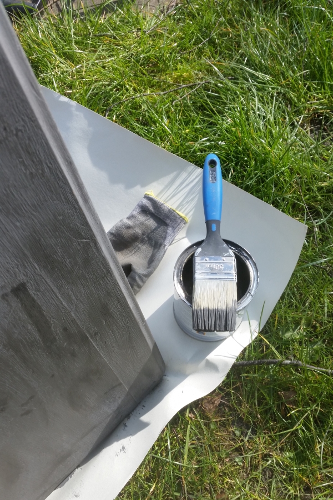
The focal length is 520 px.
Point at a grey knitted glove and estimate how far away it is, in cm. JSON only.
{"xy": [144, 238], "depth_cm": 72.9}
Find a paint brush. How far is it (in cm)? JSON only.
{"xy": [213, 263], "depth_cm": 59.2}
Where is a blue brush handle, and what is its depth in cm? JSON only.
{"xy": [212, 188], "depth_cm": 63.9}
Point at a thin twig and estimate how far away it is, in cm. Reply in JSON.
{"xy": [154, 94], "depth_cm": 83.6}
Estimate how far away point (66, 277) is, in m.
0.427
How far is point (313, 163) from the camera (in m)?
0.782
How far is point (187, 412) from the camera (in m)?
0.692
